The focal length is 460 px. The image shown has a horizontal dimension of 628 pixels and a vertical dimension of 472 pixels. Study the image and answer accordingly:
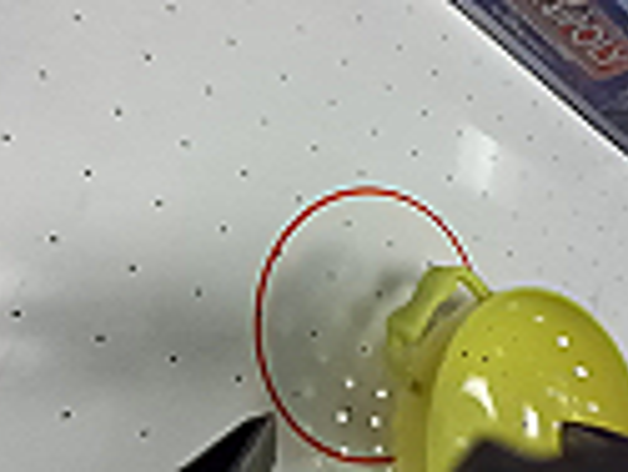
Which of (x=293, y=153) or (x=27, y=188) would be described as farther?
(x=293, y=153)

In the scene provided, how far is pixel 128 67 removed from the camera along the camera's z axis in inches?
6.98

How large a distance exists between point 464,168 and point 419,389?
0.134 meters

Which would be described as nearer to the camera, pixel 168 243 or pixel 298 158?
pixel 168 243

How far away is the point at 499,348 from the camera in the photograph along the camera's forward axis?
0.710ft

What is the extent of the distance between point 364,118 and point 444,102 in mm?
57

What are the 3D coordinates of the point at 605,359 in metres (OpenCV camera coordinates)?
(0.139, 0.059, 0.211)

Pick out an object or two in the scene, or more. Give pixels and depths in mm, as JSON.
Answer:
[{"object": "bowl", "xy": [519, 379], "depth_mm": 220}]

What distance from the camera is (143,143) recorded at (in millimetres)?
175

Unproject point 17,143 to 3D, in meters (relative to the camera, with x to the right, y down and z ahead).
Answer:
(-0.099, -0.031, 0.158)

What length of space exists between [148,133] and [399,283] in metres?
0.128

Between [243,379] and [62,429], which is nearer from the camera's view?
[62,429]

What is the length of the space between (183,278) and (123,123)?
2.45 inches

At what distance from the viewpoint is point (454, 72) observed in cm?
25.7

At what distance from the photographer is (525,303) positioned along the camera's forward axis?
0.671 ft

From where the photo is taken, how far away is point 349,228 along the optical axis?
0.690 ft

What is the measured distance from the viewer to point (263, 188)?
0.194m

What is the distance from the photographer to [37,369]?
15.0cm
